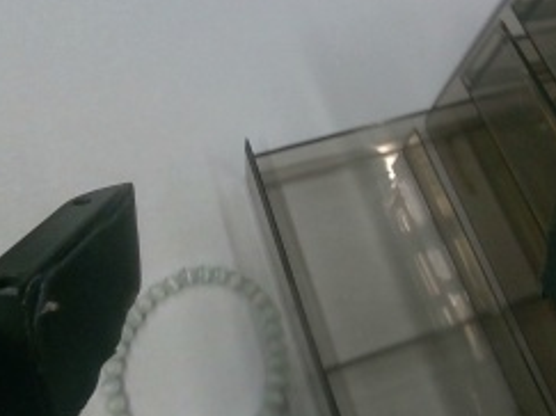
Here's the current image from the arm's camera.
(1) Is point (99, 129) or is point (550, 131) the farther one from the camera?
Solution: point (99, 129)
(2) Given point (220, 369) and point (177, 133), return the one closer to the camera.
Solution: point (220, 369)
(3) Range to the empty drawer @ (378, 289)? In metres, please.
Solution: 0.186
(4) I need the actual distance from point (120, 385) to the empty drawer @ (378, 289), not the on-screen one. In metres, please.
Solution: 0.096
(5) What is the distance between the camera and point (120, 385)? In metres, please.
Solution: 0.167
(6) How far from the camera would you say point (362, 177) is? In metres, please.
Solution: 0.203
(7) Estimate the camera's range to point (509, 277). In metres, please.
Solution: 0.187
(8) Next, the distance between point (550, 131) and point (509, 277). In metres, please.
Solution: 0.065
